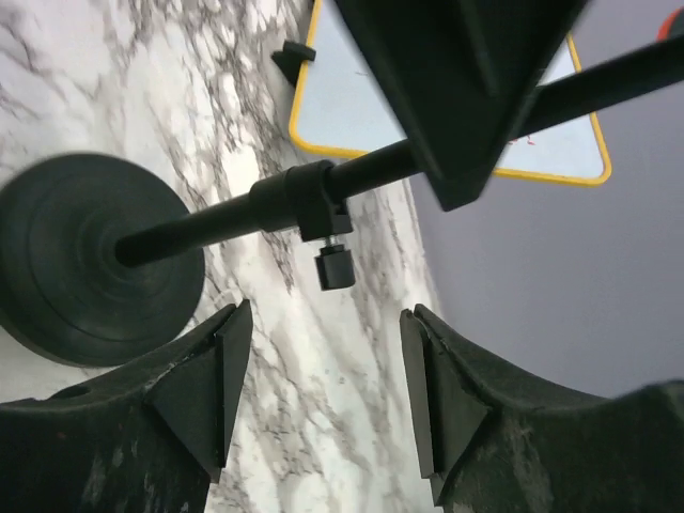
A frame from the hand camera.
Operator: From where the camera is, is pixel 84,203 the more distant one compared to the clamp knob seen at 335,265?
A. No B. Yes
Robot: B
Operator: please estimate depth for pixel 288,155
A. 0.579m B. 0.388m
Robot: B
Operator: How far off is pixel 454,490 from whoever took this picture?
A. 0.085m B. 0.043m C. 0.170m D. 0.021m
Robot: A
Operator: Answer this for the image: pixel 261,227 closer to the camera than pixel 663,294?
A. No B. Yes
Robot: B
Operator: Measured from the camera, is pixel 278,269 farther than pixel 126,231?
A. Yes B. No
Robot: A
